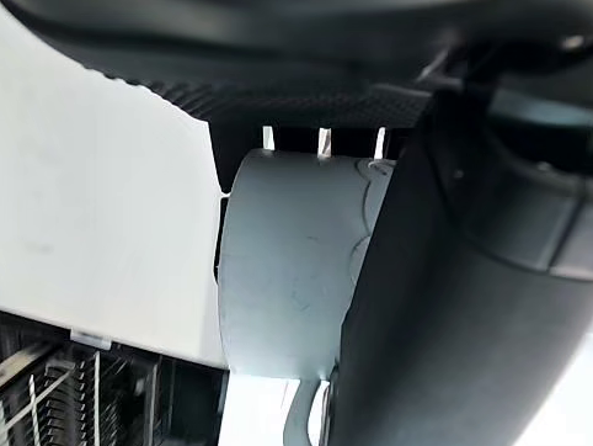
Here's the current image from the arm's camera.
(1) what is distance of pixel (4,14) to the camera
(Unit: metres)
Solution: 0.417
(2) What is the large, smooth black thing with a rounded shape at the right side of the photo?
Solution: It looks like part of the gripper.
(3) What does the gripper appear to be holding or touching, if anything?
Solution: The gripper appears to be holding a rounded, pale grey object that looks like a cup.
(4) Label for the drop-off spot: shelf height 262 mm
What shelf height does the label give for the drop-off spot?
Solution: The label gives a shelf height of 262 mm.
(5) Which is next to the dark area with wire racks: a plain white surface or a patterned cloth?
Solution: A plain white surface is next to the dark area with wire racks.
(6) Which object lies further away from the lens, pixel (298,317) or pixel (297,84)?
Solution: pixel (298,317)
